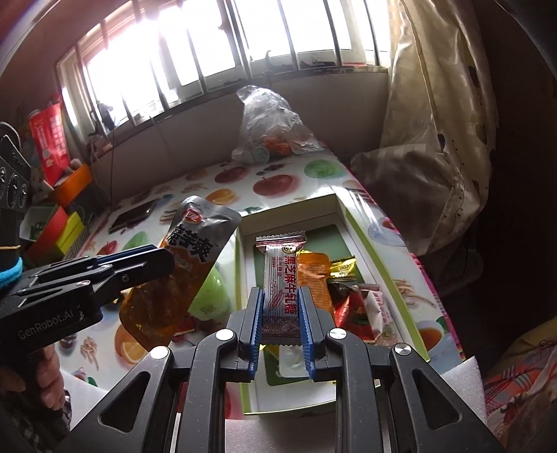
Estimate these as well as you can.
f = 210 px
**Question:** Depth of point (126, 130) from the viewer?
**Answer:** 0.536 meters.

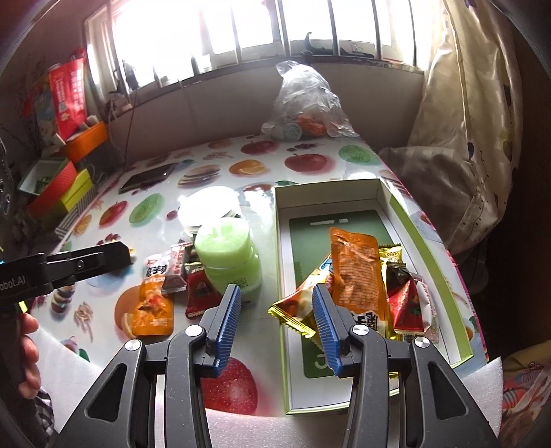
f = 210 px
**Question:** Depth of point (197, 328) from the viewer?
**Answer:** 0.078 meters.

